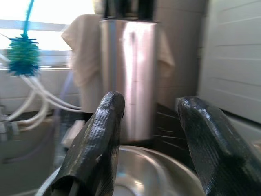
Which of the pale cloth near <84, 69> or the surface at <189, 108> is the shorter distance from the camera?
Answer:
The surface at <189, 108>.
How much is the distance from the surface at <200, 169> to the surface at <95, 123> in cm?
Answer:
5.0 centimeters.
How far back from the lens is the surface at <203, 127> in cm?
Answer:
6.7 centimeters.
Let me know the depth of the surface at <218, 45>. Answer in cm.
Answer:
43.1 centimeters.
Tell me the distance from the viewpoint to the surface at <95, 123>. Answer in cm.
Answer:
6.4 centimeters.
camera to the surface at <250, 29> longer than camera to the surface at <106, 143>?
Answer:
Yes.
